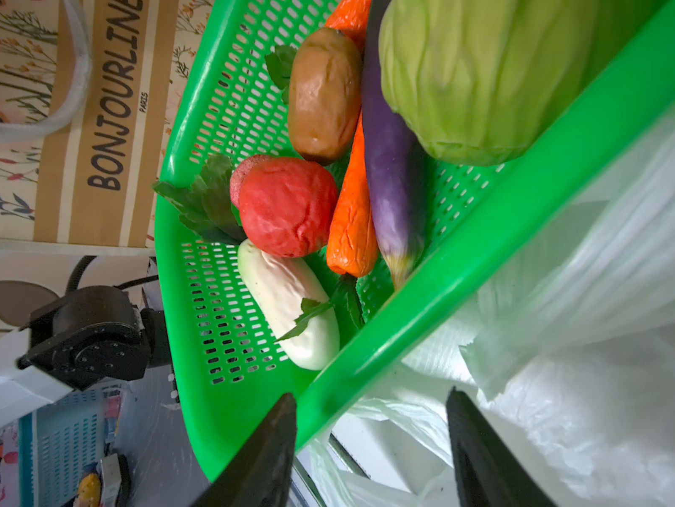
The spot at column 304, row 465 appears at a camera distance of 255 millimeters.
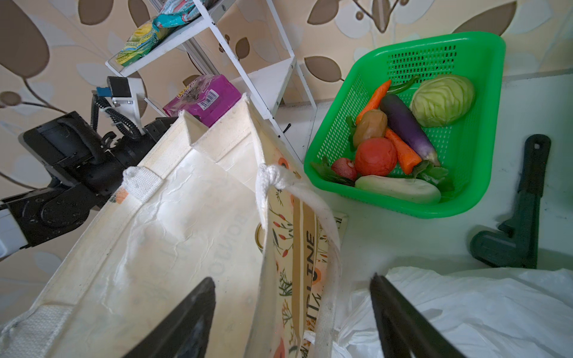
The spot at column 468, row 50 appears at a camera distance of 385 millimeters.
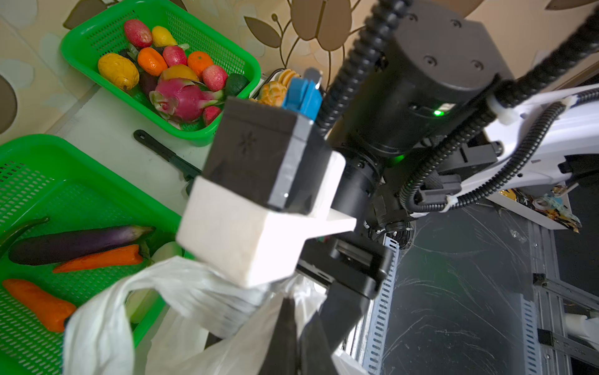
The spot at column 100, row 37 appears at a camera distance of 482 millimeters.
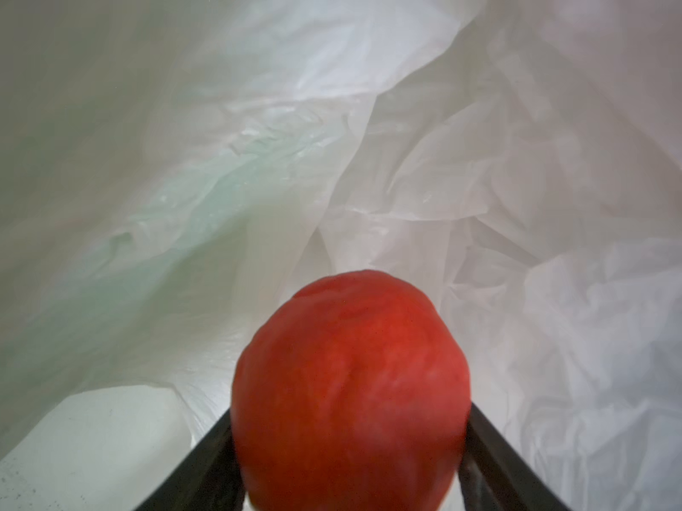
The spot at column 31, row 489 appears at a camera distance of 182 millimeters.
